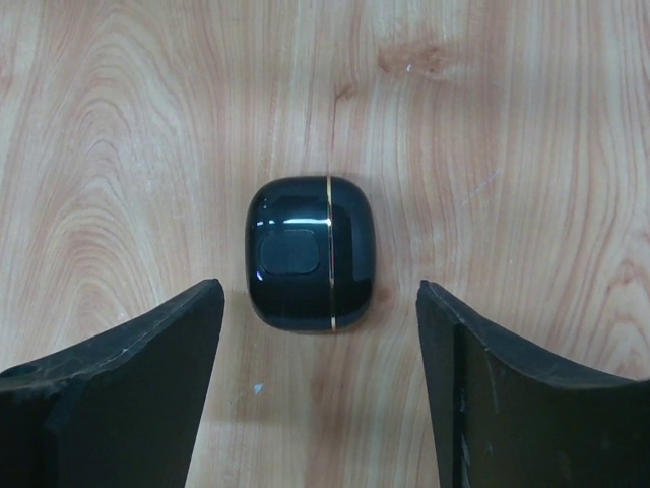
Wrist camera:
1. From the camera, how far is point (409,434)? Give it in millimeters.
162
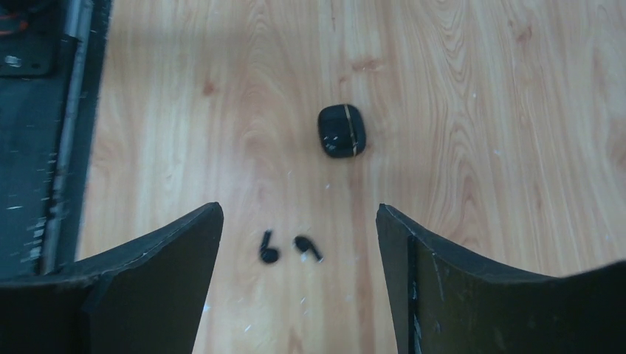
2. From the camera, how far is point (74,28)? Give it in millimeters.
349
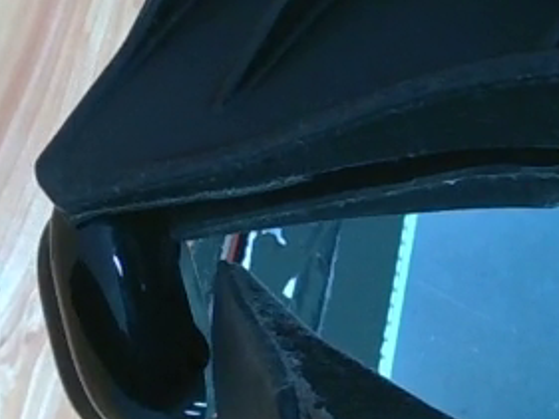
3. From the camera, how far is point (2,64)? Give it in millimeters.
409
